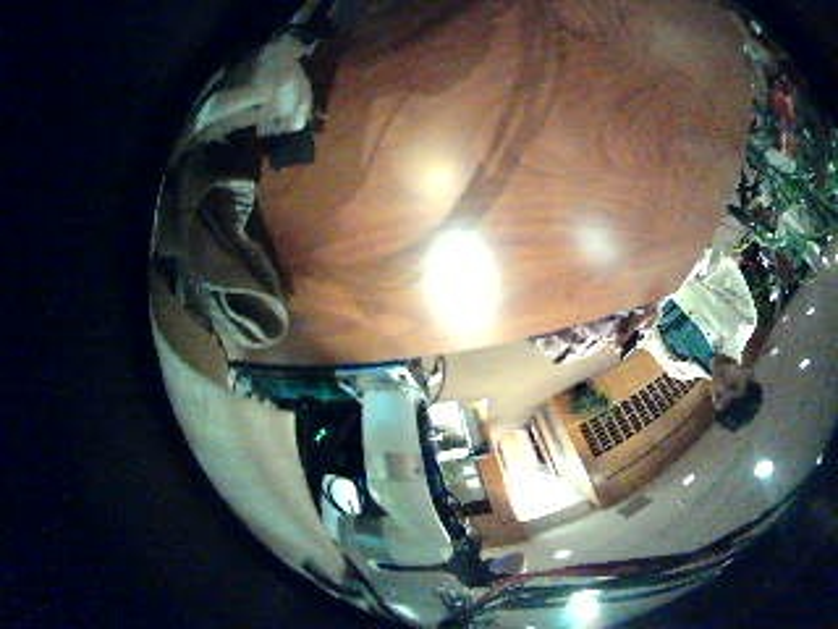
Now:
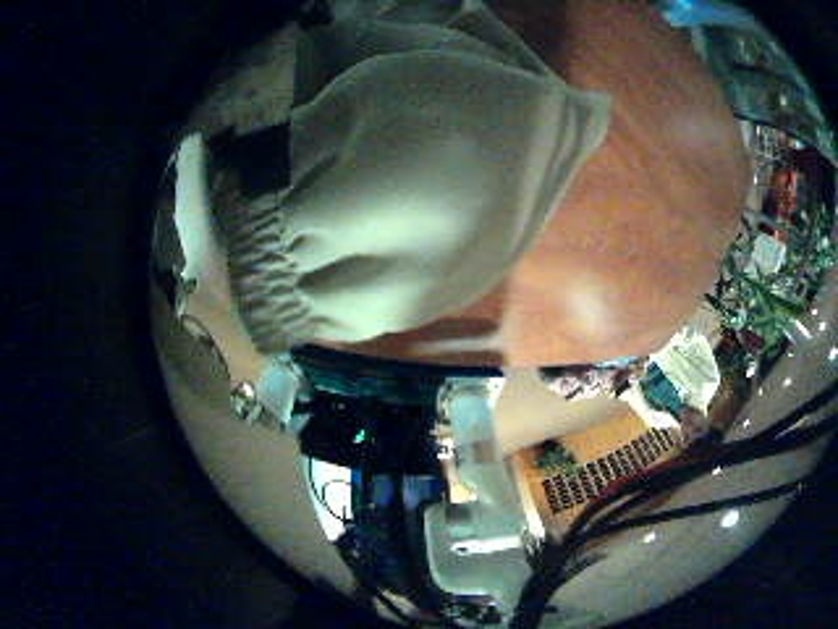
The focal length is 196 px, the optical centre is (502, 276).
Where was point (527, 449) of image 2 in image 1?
[561, 394]
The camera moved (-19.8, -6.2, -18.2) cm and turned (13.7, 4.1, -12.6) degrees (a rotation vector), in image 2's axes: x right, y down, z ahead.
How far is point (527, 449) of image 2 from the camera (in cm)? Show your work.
In image 1: (561, 394)
Lens distortion: too large to triangulate
Depth by eye ≈ 333.3 cm
